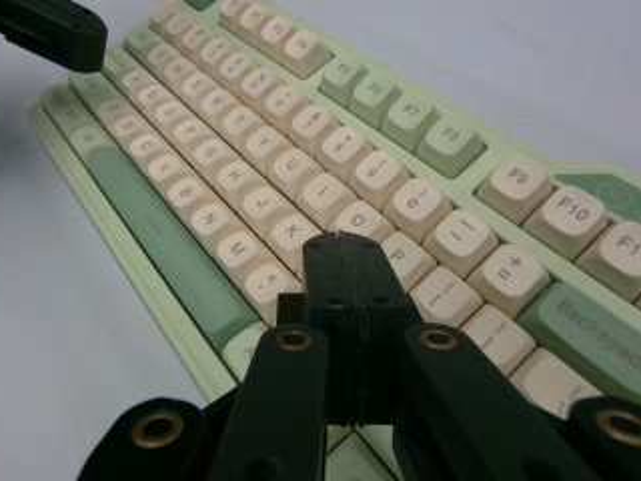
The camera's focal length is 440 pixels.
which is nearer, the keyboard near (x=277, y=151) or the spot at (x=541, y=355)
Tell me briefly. The spot at (x=541, y=355) is closer.
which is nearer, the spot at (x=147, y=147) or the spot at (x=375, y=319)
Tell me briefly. The spot at (x=375, y=319) is closer.
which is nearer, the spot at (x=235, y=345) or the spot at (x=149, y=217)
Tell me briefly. The spot at (x=235, y=345) is closer.
